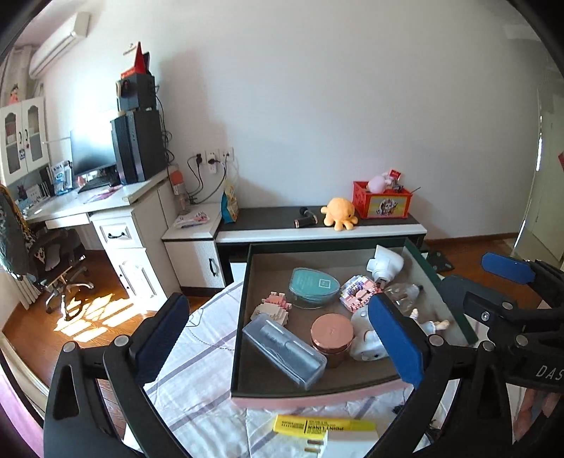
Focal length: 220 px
The depth of the pink brick model seen at (356, 292) is 0.272 meters.
When the low cabinet seen at (317, 229) and the rose-gold canister seen at (332, 338) are compared by camera distance, the farther is the low cabinet.
Relative to the camera, the desk seen at (106, 201) sits at a depth of 0.741 meters.
Seen from the camera, the teal case seen at (314, 287) lies at a depth of 0.281 meters.
The surface at (293, 341) and the surface at (277, 93) differ in depth, and the closer of them is the surface at (293, 341).
The 3D distance between the surface at (258, 228) and the low cabinet seen at (317, 229) comes to 0.305 meters.
The z-distance from the camera to the surface at (258, 228) is 1.122 meters.
